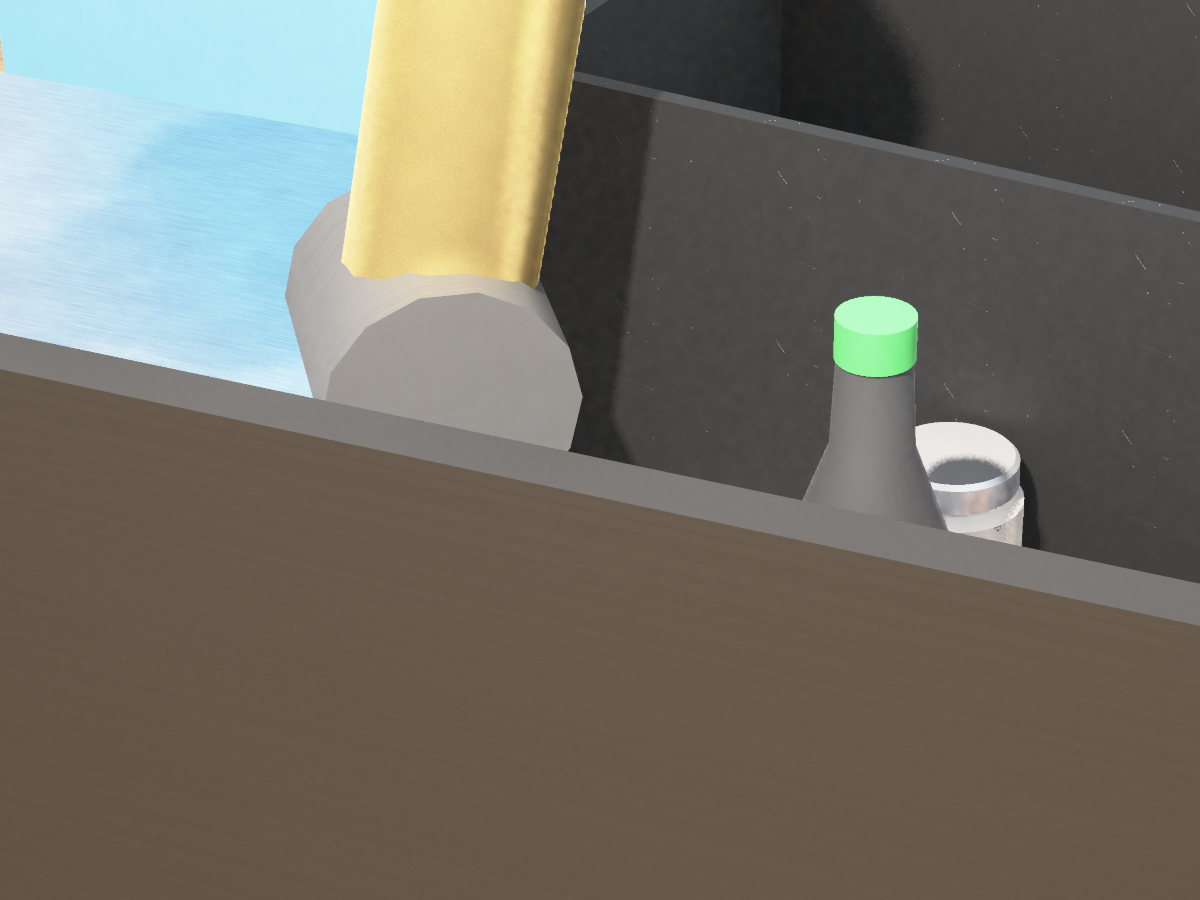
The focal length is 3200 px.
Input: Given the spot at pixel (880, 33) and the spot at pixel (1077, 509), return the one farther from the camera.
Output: spot at pixel (880, 33)
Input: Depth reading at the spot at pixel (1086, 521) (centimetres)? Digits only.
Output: 133
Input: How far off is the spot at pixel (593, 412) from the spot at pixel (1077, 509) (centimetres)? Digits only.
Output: 23
